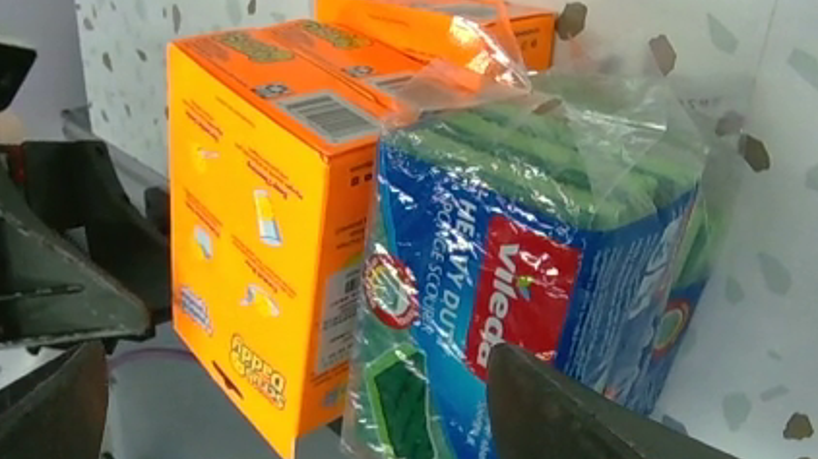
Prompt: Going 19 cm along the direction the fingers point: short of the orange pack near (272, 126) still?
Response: No

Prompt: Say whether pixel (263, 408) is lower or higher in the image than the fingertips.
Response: Lower

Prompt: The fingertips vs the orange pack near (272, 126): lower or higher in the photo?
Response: Lower

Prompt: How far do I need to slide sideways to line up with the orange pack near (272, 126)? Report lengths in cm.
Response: 0.9 cm left

